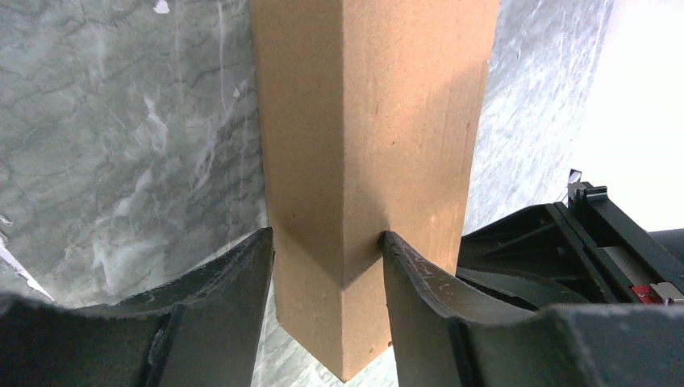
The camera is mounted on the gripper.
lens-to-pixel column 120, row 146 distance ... 11 cm
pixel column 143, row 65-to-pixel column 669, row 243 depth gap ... 5 cm
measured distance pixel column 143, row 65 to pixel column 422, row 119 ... 10 cm
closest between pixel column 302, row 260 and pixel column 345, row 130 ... pixel column 345, row 130
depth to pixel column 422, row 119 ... 13 cm
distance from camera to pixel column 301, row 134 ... 12 cm
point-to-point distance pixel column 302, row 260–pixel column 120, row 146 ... 8 cm
